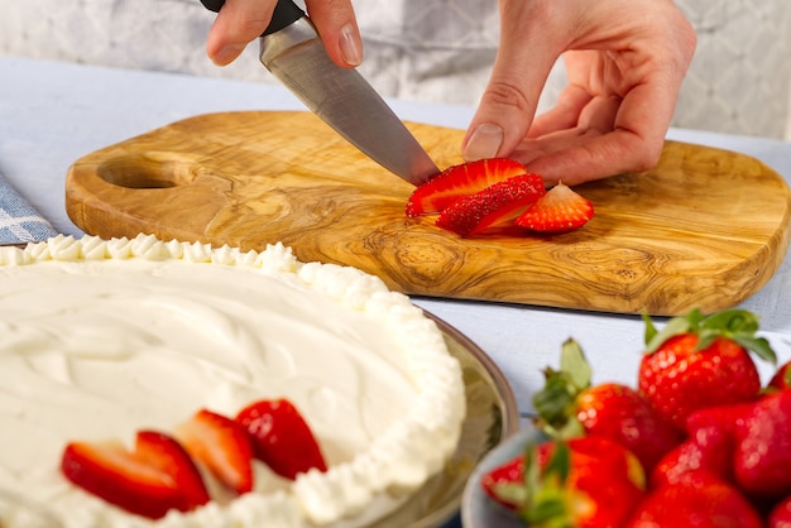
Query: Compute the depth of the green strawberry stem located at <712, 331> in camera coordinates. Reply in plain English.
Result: Roughly 0.488 metres.
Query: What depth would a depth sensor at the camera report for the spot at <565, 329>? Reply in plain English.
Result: 0.679 metres.
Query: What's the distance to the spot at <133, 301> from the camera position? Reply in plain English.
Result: 0.581 metres or so.
